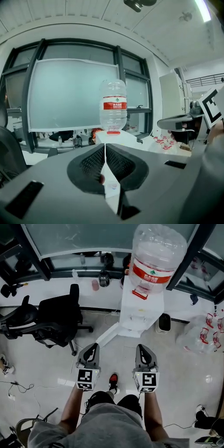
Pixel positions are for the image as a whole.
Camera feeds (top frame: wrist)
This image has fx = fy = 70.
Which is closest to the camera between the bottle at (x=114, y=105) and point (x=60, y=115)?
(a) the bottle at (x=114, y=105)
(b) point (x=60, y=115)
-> a
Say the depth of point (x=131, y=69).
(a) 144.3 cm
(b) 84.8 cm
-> a
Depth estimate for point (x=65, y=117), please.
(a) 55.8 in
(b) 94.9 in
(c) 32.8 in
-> c
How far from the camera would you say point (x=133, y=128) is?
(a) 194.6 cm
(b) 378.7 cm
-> a
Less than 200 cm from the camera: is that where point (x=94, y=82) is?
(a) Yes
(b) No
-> a
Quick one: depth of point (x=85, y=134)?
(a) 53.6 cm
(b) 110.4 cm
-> b
